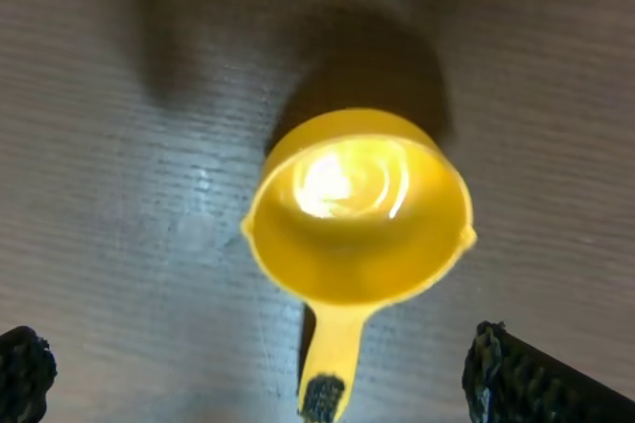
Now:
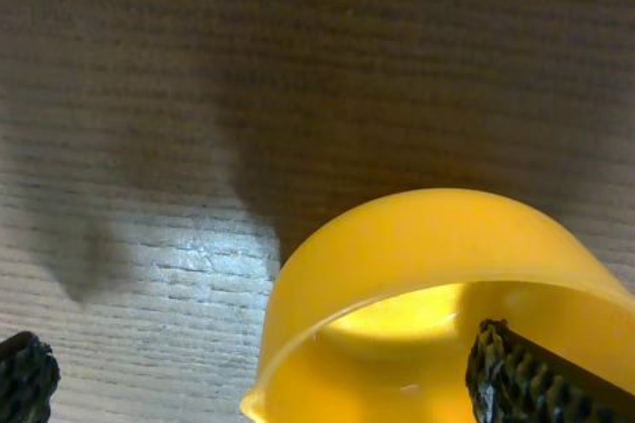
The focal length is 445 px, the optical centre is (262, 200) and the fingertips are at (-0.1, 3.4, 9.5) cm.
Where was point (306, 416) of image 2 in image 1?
[282, 259]
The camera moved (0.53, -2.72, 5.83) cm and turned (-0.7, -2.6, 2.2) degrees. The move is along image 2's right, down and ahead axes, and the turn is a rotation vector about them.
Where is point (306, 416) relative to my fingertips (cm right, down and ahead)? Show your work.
In image 1: (282, 259)
Lens distortion: small
Corrected for the turn = (282, 259) rotated by (0.7, 2.6, -2.2) degrees = (304, 252)
Disparity in y = 252 − 416 = -164 px
Pixels from centre = 252 − 200 = 52 px
Depth = (focal length × move down − pixels from centre × move ahead) ÷ disparity = (445 × (-2.72) − 52 × 5.83) ÷ (-164) = (-1210.4 − 303.16) ÷ (-164) = -1513.56 ÷ (-164) = 9.2 cm
Right of the camera = (x − centre x) × depth ÷ focal length = (306 − 262) × 9.2 ÷ 445 = 0.9 cm
Down from the camera = (y − centre y) × depth ÷ focal length = (416 − 200) × 9.2 ÷ 445 = 4.5 cm
Offset = (right, down, depth) − fingertips = (0.9, 4.5, 9.2) − (-0.1, 3.4, 9.5) = (1.0, 1.1, -0.3) cm
Is that point where the fingertips would close? yes
